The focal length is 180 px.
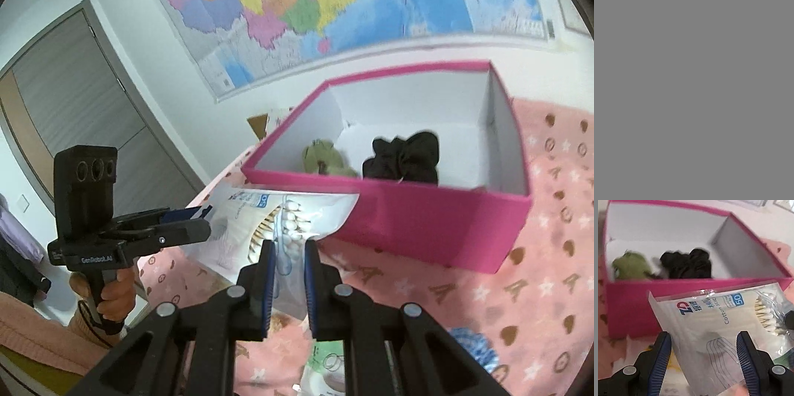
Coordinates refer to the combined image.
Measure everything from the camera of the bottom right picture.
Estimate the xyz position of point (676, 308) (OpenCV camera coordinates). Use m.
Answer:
(-0.014, 0.007, 0.132)

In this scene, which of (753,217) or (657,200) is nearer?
(657,200)

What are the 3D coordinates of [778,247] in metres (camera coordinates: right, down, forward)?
(0.291, -0.176, 0.579)

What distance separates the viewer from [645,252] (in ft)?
1.20

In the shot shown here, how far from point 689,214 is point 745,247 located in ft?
0.48

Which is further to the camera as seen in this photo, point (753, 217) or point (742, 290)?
point (753, 217)

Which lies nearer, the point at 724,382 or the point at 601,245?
the point at 724,382

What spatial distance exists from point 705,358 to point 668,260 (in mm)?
234

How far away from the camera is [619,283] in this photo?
0.16 m

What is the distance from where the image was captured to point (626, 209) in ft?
1.03

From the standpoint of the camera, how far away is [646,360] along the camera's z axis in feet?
0.29

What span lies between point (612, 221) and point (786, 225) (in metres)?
0.56

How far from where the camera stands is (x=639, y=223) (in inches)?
13.79

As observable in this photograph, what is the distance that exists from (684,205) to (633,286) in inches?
10.64

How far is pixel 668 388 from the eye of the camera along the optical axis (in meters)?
0.16

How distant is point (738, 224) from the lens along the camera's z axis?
1.286ft

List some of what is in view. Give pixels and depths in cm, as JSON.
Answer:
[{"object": "pink box", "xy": [633, 305], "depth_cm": 18.4}]

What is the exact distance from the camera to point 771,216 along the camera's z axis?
0.50 meters
